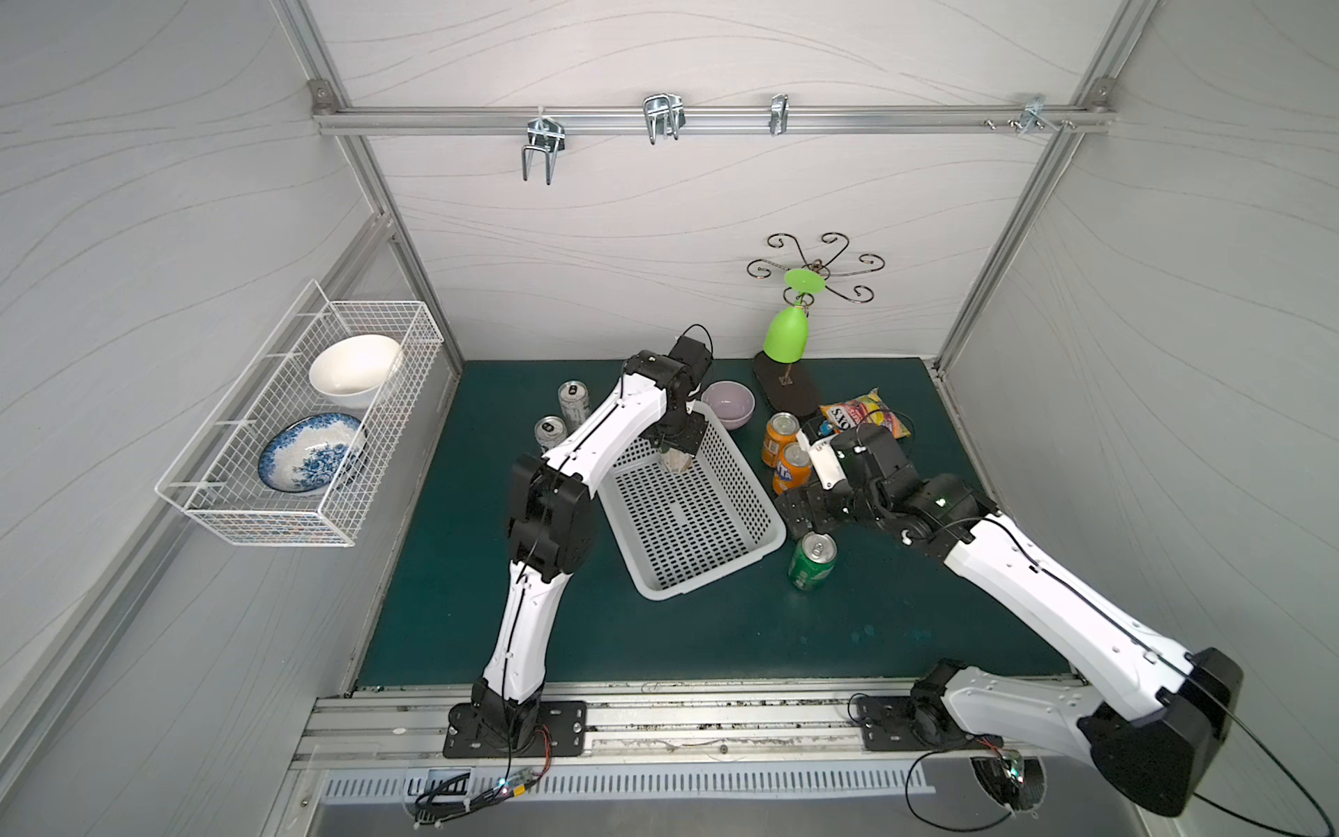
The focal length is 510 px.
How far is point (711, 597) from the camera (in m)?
0.788
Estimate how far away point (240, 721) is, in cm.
64.0
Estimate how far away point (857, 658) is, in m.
0.834
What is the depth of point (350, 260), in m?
0.838
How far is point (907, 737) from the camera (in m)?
0.743
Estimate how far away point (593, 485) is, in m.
0.579
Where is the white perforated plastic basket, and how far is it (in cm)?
(685, 522), 96.7 cm
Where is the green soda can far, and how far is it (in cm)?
(813, 559), 81.2 cm
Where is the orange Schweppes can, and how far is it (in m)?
(791, 473), 0.938 m
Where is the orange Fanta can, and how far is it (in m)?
(782, 427), 0.990 m
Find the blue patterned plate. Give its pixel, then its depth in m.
(305, 455), 0.661 m
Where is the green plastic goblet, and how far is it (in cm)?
(784, 342), 100.6 cm
